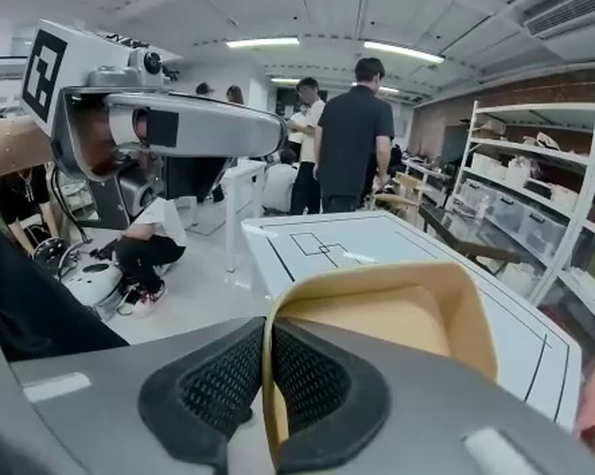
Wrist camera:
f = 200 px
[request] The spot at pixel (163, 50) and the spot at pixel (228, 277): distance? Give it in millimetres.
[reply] 5679 millimetres
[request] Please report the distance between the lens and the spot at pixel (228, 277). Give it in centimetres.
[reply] 158.8 centimetres
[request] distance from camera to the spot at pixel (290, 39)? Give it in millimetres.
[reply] 2468 millimetres
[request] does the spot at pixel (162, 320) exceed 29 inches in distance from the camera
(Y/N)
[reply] Y
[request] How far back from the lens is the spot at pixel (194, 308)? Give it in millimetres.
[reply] 1257 millimetres
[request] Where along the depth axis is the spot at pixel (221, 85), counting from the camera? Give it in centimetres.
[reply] 460.0 centimetres
